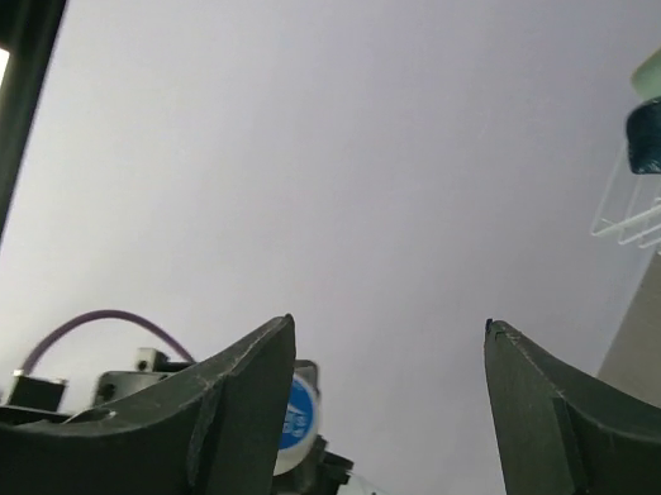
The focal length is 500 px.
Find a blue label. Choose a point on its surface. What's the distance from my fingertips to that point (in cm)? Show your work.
Where the fingertips would meet: pixel (386, 330), depth ≈ 14.9 cm
Blue label: pixel (299, 417), depth ≈ 15.0 cm
Ahead = object depth - fingertip depth = 15.0 - 14.9 = 0.1 cm
Right of the fingertips ≈ -2.6 cm
Down from the fingertips ≈ 2.6 cm
Distance = √(ahead² + right² + down²) = √(0.1² + (-2.6)² + 2.6²) = 3.7 cm
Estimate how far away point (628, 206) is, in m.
0.773
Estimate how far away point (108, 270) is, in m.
0.770
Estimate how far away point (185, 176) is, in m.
0.752
